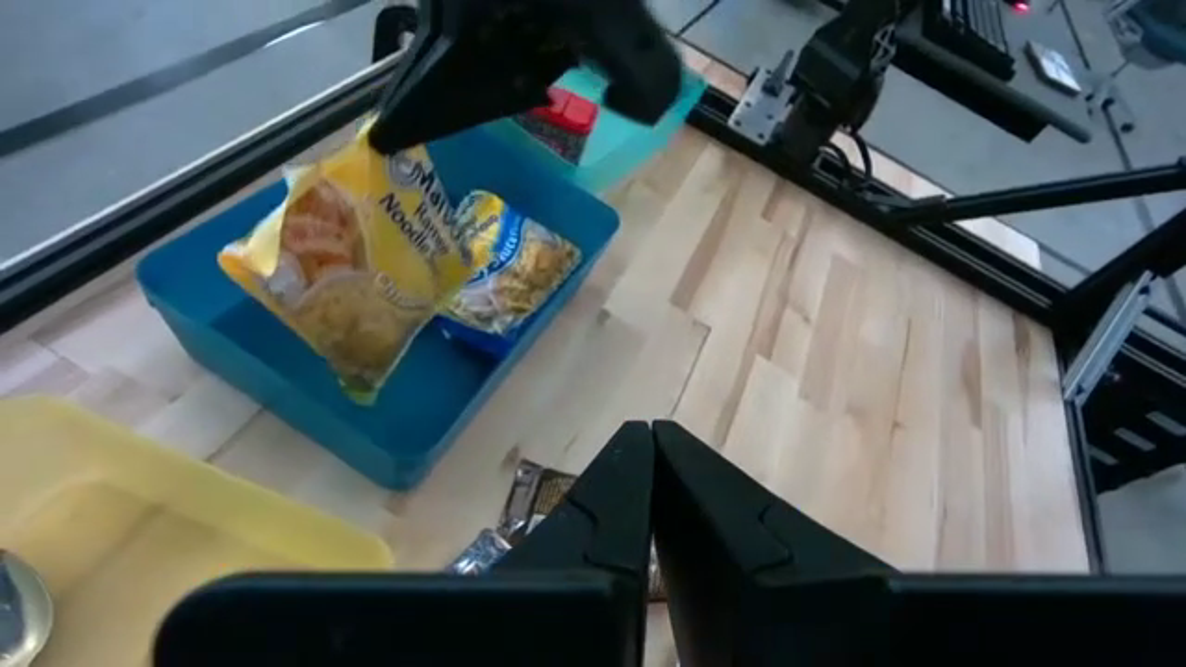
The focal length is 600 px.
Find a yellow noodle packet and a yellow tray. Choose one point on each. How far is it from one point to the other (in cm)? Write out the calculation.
Yellow noodle packet: pixel (356, 260), depth ≈ 27.8 cm
Yellow tray: pixel (130, 519), depth ≈ 29.7 cm
Gap across the image ≈ 17.6 cm
Depth gap = 29.7 − 27.8 = 1.9 cm
Distance = √(gap across the image² + depth gap²) = √(17.6² + 1.9²) = 17.7 cm
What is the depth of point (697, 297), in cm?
52.5
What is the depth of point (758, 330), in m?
0.524
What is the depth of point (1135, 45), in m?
4.016
